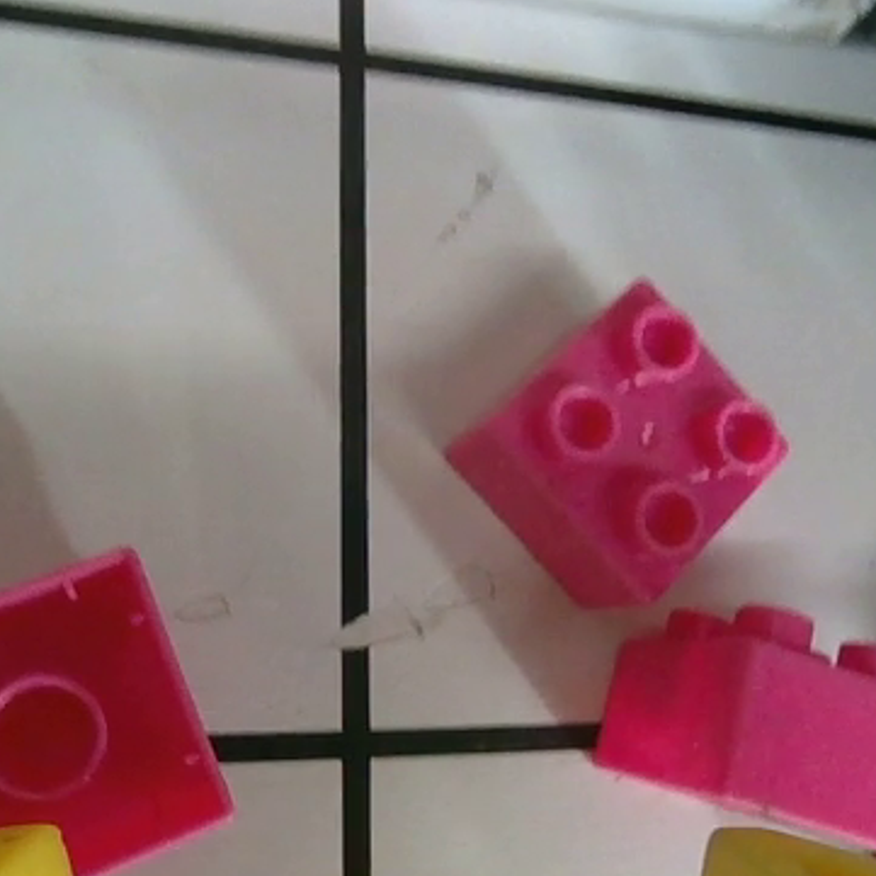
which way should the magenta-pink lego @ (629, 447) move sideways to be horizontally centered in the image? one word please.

left

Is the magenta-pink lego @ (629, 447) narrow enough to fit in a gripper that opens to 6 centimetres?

yes

